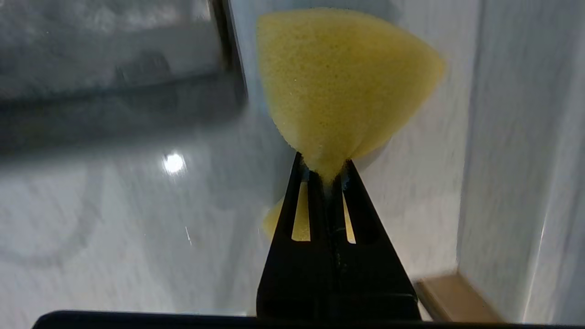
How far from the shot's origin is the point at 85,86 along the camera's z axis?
114mm

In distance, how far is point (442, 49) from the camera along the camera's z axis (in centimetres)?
13.0

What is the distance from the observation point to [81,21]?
0.110 meters

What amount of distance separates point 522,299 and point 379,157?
0.311 feet

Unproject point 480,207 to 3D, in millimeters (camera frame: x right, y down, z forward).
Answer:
(95, 20, 148)

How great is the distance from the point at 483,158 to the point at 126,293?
0.186 m

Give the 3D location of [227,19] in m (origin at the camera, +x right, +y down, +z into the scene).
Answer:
(-0.025, -0.057, 0.113)

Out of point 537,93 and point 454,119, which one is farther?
point 454,119

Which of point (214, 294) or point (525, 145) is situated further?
point (214, 294)

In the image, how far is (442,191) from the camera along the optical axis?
0.508ft

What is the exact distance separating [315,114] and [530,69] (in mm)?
86

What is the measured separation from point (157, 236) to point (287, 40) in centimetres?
10.5

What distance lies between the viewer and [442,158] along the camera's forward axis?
0.486ft

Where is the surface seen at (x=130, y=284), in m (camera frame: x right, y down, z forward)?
(-0.080, 0.058, 0.143)

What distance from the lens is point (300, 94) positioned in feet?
0.322

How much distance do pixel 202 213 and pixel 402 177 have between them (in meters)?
0.100

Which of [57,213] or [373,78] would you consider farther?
[57,213]

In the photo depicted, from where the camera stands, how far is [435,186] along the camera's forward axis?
153 millimetres

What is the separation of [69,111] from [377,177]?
13.7cm

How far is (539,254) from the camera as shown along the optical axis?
0.126m

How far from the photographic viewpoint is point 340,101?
97 millimetres
